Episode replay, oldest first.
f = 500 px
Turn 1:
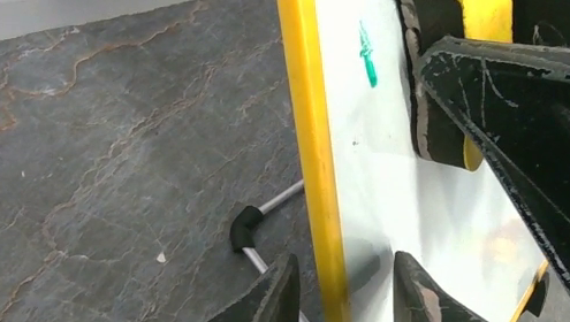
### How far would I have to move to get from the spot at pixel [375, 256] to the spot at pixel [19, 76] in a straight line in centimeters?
19.1

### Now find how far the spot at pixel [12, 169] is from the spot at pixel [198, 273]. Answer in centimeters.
8.9

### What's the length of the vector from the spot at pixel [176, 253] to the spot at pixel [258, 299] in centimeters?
14.3

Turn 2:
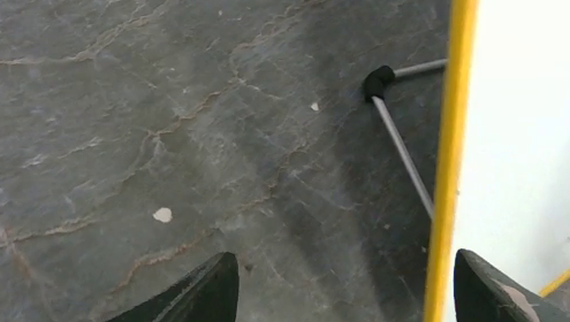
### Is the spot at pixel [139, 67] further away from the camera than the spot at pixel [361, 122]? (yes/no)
no

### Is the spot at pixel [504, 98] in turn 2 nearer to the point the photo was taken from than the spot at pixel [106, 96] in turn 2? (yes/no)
yes

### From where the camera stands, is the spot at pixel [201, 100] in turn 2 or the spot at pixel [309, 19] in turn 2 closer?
spot at pixel [201, 100] in turn 2

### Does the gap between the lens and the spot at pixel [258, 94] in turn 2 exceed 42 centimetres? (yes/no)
no

